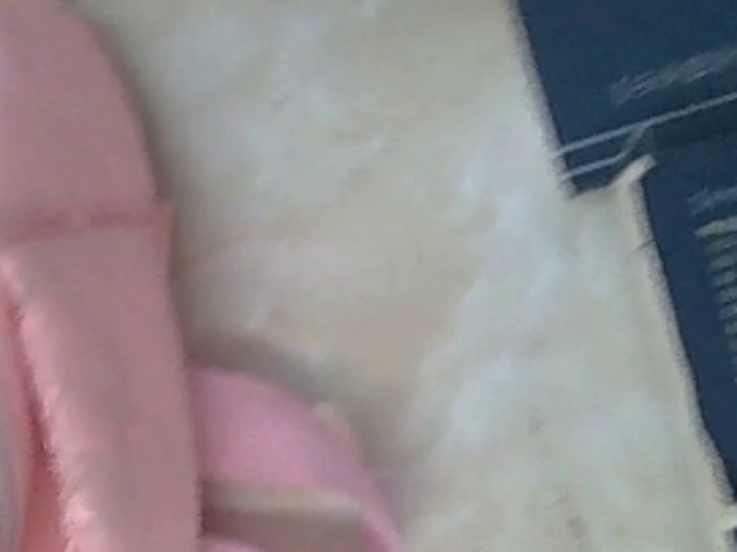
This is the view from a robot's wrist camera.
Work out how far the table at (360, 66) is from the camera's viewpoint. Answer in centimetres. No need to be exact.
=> ~26 cm
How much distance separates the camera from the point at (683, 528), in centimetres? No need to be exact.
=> ~24 cm
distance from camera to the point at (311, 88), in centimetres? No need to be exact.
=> ~26 cm
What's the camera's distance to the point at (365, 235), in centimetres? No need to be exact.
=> ~26 cm
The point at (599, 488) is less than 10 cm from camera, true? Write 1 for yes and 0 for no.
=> 0
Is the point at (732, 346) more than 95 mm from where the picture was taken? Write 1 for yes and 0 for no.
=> 1
